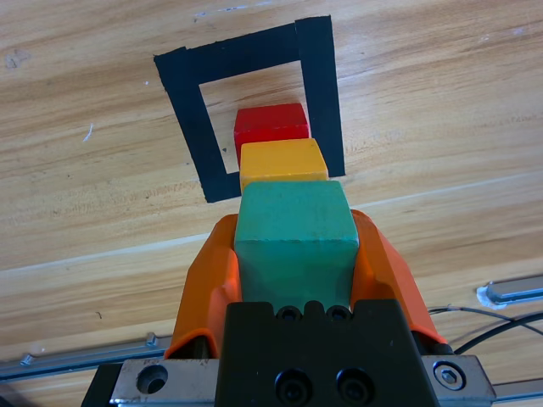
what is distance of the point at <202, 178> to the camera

235 mm

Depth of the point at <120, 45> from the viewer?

187 mm

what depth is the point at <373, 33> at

188 mm

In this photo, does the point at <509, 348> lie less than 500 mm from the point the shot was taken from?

yes

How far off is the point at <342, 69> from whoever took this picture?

198 mm

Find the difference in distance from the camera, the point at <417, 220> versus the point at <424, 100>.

53 mm

